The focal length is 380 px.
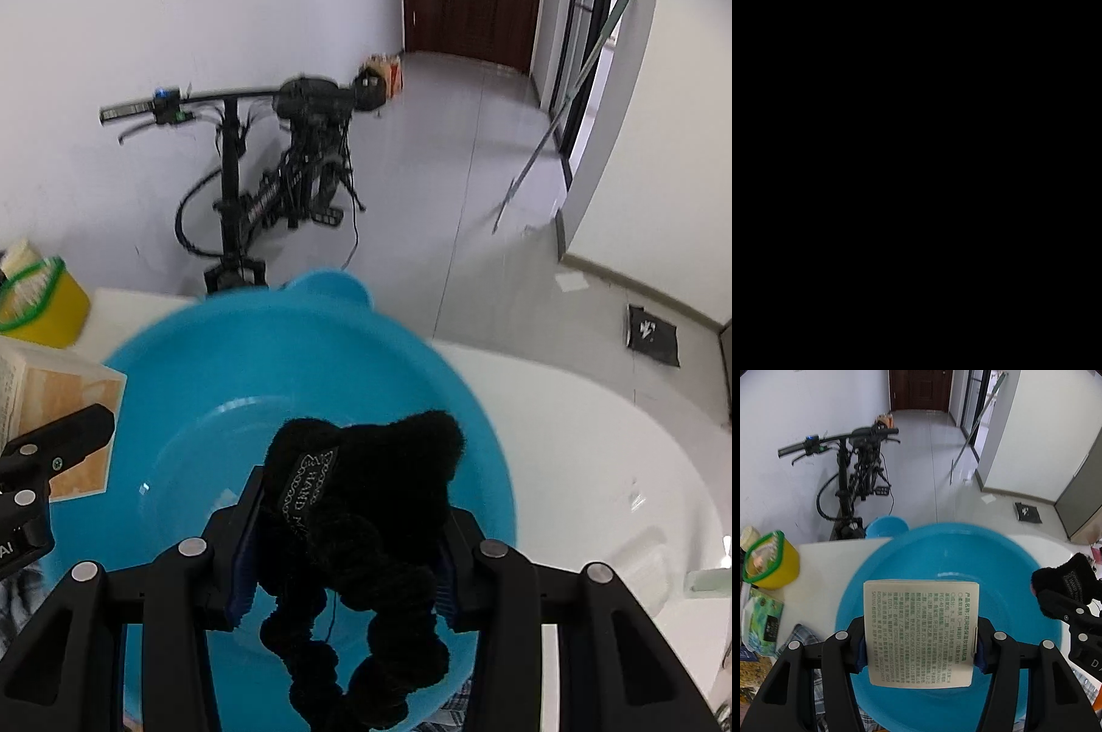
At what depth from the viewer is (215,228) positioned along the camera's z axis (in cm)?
115.2

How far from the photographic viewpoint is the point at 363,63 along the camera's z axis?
1.905 metres

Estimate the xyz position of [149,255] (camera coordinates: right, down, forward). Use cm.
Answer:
(-61.1, -32.6, 90.3)

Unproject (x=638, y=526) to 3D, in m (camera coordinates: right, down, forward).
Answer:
(0.272, 0.152, 0.270)

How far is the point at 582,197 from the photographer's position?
1.172m

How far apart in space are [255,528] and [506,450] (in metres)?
0.276

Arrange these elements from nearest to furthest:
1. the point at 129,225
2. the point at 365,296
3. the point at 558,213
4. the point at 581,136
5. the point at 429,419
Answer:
the point at 429,419 < the point at 129,225 < the point at 365,296 < the point at 558,213 < the point at 581,136

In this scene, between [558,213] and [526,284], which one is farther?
[558,213]

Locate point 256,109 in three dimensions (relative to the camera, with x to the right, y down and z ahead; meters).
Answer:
(-0.204, -0.513, 0.591)

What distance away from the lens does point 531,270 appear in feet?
4.530

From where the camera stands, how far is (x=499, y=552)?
0.239 feet

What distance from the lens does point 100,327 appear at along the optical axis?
0.391 m

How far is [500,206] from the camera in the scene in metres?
1.558

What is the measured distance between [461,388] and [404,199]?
1550 millimetres

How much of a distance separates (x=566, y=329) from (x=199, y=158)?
139.9cm

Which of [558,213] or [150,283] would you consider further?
[558,213]

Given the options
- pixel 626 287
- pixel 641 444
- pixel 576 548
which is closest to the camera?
pixel 576 548

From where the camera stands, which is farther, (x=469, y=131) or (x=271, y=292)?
(x=469, y=131)

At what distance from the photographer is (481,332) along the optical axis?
4.129ft

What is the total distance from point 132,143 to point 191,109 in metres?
0.354

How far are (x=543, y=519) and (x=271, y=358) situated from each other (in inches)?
11.01

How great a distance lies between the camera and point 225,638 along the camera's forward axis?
0.222 metres

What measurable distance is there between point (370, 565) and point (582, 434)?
1.051 ft
